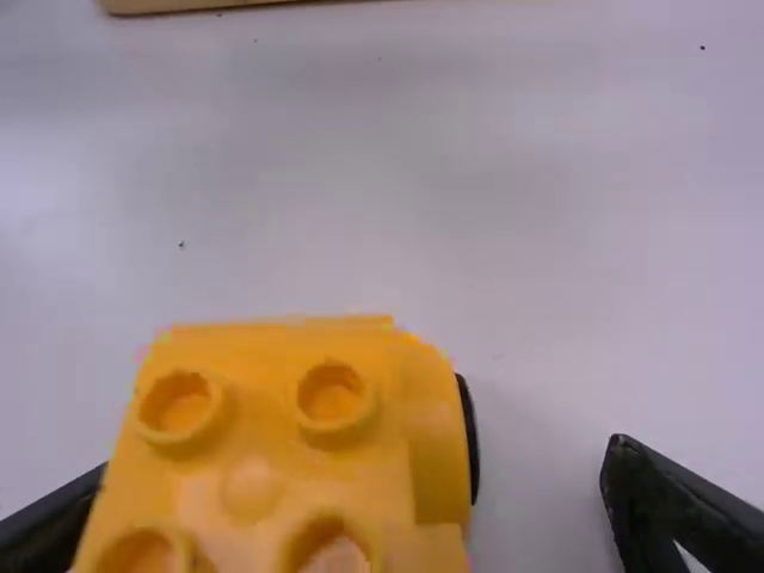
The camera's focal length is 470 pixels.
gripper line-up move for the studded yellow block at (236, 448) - left by 21 mm / up by 24 mm
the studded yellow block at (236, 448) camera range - 66 mm
